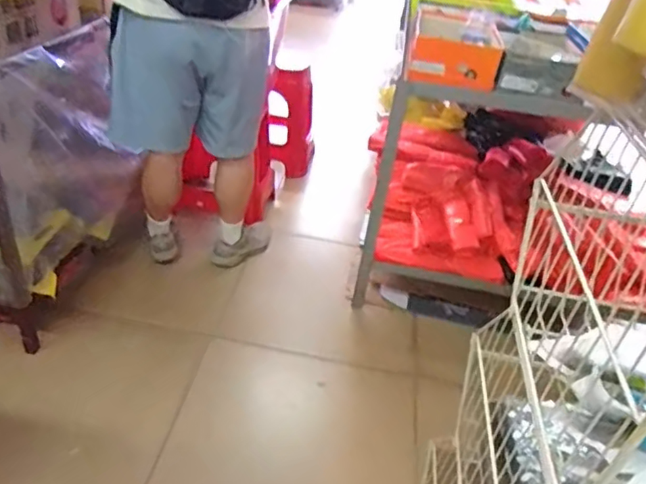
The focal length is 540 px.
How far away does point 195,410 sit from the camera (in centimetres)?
136.5

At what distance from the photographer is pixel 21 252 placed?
133.8 cm

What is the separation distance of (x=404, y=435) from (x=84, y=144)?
1.39m

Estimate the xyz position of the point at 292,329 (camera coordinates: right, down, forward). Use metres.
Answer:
(-0.104, 0.298, 1.810)

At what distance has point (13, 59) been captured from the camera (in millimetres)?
1155

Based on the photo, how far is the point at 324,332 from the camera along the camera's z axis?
1766 millimetres

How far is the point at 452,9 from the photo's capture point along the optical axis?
175.3 centimetres

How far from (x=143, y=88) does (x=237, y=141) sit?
0.31 meters

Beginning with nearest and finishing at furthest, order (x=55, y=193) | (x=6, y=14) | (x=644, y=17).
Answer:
(x=644, y=17)
(x=6, y=14)
(x=55, y=193)

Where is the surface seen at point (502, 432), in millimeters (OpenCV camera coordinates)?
(286, 307, 875)

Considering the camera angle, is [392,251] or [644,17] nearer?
[644,17]

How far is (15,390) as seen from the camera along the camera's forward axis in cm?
142.7

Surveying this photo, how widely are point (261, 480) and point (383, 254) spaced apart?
72.9 centimetres

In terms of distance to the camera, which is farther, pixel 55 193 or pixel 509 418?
pixel 55 193

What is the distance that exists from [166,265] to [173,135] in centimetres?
47.8

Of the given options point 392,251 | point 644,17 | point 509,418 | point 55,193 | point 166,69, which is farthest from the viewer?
point 55,193

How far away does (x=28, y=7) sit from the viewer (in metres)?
1.21

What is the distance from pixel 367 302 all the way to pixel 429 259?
0.27m

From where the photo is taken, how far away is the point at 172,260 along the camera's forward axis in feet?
6.02

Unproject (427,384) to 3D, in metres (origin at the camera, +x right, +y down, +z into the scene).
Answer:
(0.286, 0.393, 1.490)

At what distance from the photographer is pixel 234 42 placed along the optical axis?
1377 mm

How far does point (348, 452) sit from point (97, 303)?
0.95 meters

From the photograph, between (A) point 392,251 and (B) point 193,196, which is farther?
(B) point 193,196
